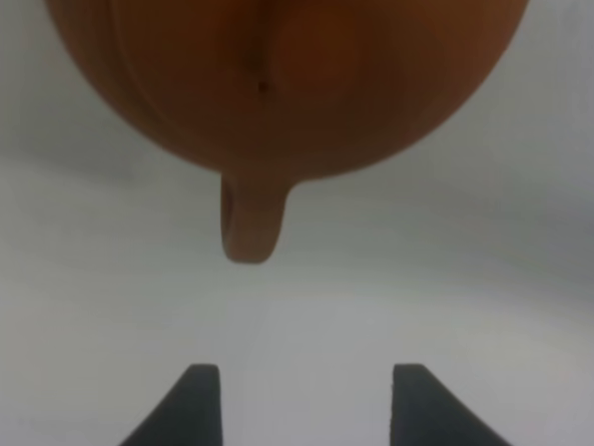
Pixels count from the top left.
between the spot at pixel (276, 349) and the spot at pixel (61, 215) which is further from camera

spot at pixel (276, 349)

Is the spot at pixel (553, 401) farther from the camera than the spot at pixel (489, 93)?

Yes

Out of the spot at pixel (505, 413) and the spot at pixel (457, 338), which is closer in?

spot at pixel (457, 338)

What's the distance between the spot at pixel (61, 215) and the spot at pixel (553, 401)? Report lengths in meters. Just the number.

0.258

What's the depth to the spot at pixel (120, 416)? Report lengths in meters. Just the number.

0.300

